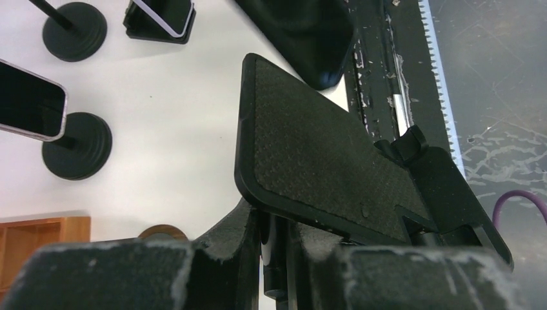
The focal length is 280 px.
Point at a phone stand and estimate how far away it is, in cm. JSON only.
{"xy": [75, 155], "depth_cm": 43.6}
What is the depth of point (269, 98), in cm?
9.3
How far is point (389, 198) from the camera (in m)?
0.103
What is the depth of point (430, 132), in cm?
40.3
